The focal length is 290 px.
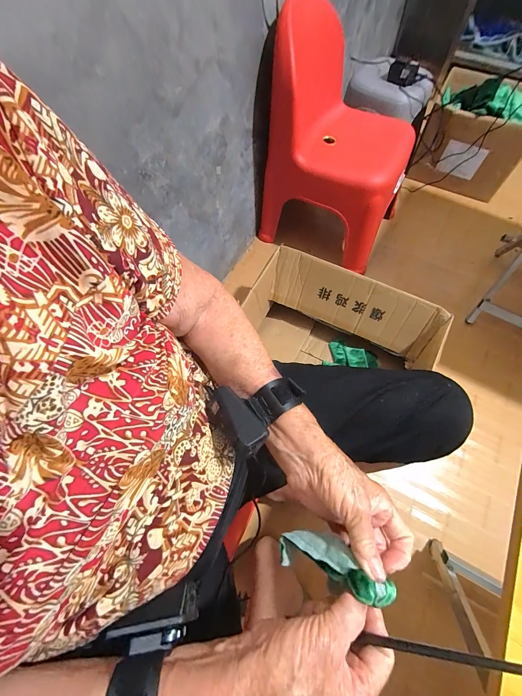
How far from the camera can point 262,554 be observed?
0.586 m

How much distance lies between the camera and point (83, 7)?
15.25 inches

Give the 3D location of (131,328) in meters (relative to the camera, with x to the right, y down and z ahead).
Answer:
(-0.093, -0.014, 0.221)

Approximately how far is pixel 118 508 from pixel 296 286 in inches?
27.74

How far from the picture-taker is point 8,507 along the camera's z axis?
0.168 m

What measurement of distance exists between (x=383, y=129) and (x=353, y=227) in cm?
33.9

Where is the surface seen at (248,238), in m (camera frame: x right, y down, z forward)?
(-0.037, -0.407, 1.079)

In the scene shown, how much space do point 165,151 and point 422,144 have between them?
1.056 meters

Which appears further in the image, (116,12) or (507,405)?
(507,405)

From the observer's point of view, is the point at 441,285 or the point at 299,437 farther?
the point at 441,285

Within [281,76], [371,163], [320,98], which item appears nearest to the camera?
[281,76]

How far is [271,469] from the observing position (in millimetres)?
403

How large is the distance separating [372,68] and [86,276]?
57.67 inches

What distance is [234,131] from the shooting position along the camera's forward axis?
29.27 inches

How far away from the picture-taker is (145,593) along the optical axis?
251 mm

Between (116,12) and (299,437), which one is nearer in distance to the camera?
(299,437)

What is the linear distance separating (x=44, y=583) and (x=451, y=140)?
150.8cm

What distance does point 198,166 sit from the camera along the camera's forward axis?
681 mm

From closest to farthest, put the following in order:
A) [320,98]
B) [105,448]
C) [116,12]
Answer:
1. [105,448]
2. [116,12]
3. [320,98]

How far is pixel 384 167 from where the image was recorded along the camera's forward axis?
101.8cm

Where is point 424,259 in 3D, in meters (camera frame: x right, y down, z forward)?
(0.607, -0.326, 1.029)

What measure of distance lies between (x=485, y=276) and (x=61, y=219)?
1204 mm

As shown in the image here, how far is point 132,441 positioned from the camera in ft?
0.698
